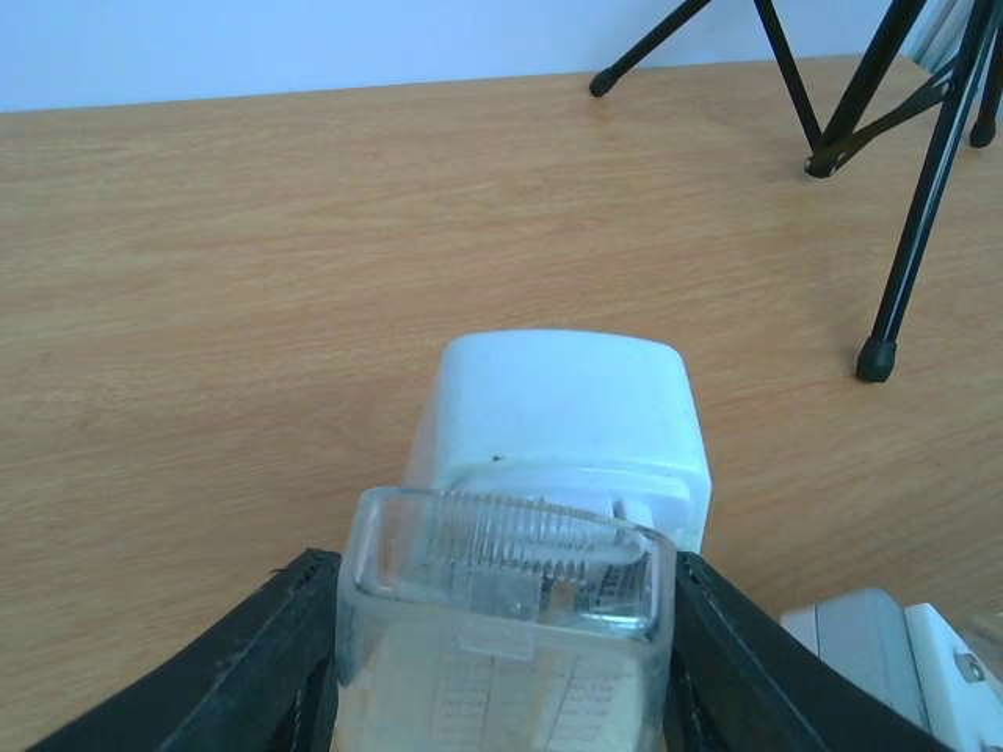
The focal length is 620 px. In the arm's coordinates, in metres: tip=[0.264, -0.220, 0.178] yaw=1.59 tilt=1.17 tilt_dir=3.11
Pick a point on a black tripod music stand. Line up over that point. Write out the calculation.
Black tripod music stand: pixel (952, 85)
Where the gripper would land: (500, 588)
Offset right in the picture ≈ 0.241 m
Offset up in the picture ≈ 0.290 m
Picture right, in the arm's axes = (cos(yaw), sin(yaw)) = (cos(1.59), sin(1.59)) = (-0.019, 1.000)
Picture up, in the arm's axes = (-sin(yaw), cos(yaw)) = (-1.000, -0.019)
Move = offset right * picture right + offset up * picture up = 0.241 * (-0.019, 1.000) + 0.290 * (-1.000, -0.019) = (-0.295, 0.235) m
Goal = tip + move = (0.264, -0.220) + (-0.295, 0.235) = (-0.031, 0.015) m
Length of the move = sqrt((-0.295)^2 + 0.235^2) = 0.377 m
Lined up before the move (within 0.02 m)? 0.377 >= 0.02, so no
